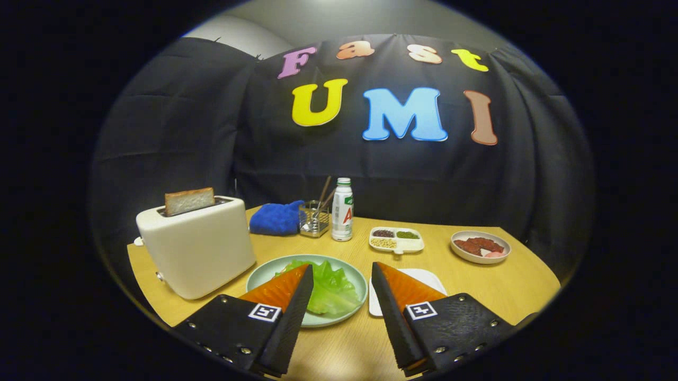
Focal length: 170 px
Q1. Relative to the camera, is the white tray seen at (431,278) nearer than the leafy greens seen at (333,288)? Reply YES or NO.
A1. NO

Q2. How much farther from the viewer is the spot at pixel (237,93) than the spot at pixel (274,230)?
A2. Around 0.317 m

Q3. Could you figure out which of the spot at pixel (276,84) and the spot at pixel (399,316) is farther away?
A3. The spot at pixel (276,84)

